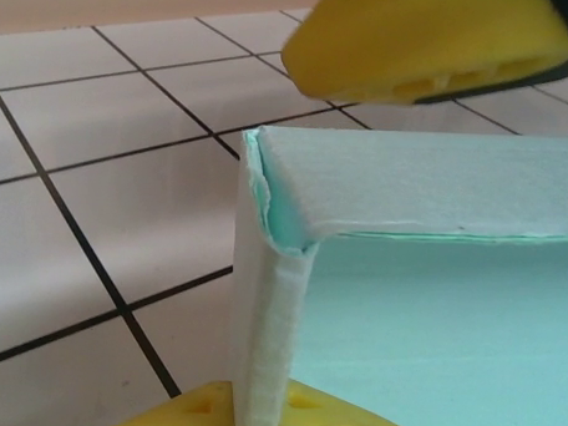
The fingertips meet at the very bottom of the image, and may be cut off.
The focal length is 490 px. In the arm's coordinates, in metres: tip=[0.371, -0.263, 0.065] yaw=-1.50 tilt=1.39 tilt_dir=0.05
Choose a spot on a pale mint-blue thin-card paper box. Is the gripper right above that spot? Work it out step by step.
Pale mint-blue thin-card paper box: pixel (441, 280)
Spot straight below the gripper: (242, 407)
Gap right in the image ≈ 0.041 m
Gap up in the image ≈ 0.024 m
Image right, in the arm's axes = (cos(yaw), sin(yaw)) = (cos(-1.50), sin(-1.50)) = (0.071, -0.997)
Image up, in the arm's axes = (-sin(yaw), cos(yaw)) = (0.997, 0.071)
Move = gap right · image right + gap up · image up = 0.041 · (0.071, -0.997) + 0.024 · (0.997, 0.071) = (0.027, -0.039) m
Goal = tip + move = (0.371, -0.263) + (0.027, -0.039) = (0.398, -0.302) m
Distance to move = √(0.027² + (-0.039)²) = 0.047 m
Lined up (within 0.02 m)? 0.047 ≥ 0.02, so no
